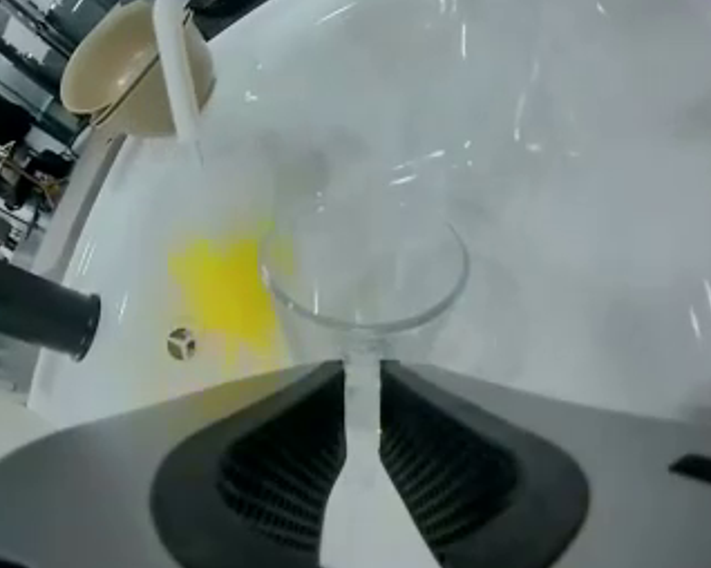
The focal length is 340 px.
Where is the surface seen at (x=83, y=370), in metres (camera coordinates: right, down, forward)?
(-0.161, 0.060, 0.176)

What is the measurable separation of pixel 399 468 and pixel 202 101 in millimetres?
257

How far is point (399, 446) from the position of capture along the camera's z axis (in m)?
0.105

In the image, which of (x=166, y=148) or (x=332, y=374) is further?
(x=166, y=148)

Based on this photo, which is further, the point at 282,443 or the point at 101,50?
the point at 101,50

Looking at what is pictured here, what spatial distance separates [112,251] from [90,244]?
3.9 cm

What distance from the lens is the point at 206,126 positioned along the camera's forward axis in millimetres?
213

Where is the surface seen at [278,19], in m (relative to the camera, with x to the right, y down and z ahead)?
(-0.065, -0.214, 0.218)

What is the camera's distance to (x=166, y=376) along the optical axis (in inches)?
6.79

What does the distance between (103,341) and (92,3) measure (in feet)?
10.950

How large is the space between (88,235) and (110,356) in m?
0.119

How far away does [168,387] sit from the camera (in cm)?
17.0

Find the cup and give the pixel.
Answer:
(372, 264)

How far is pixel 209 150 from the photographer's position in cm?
20.6

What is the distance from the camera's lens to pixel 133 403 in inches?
6.42

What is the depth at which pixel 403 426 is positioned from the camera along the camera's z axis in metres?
0.103

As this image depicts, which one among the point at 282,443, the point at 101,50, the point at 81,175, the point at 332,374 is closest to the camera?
the point at 282,443

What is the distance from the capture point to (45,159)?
2.532 meters
